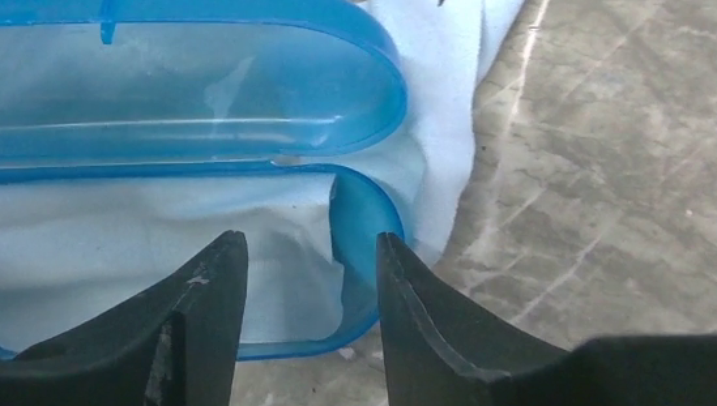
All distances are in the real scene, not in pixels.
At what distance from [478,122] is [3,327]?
157 millimetres

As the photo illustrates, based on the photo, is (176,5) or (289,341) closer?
(176,5)

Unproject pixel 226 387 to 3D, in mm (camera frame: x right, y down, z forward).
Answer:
(-28, 39, 121)

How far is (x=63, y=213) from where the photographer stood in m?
0.163

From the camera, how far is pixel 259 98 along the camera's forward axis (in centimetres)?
16.7

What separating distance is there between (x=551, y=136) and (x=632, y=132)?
0.024m

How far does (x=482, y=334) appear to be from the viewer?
0.081 meters

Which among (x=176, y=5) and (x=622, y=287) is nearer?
(x=176, y=5)

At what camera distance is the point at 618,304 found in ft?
0.593

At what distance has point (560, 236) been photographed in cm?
17.9

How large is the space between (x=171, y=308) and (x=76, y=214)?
0.297 feet

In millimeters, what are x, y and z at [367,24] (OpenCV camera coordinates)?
(2, -39, 122)

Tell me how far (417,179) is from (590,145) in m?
0.061

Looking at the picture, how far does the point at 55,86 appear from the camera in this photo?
0.559 feet

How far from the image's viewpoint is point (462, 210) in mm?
178

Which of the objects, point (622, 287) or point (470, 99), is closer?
point (470, 99)

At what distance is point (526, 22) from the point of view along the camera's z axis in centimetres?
17.3

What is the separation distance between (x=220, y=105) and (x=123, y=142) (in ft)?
0.107

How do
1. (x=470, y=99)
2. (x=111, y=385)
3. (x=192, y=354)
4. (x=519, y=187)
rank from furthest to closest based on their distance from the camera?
(x=519, y=187)
(x=470, y=99)
(x=192, y=354)
(x=111, y=385)

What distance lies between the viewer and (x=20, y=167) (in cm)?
16.7

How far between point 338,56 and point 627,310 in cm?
11.8

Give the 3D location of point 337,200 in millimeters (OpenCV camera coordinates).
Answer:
(-6, -1, 162)

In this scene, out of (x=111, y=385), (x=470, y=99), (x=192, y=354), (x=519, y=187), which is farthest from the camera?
(x=519, y=187)
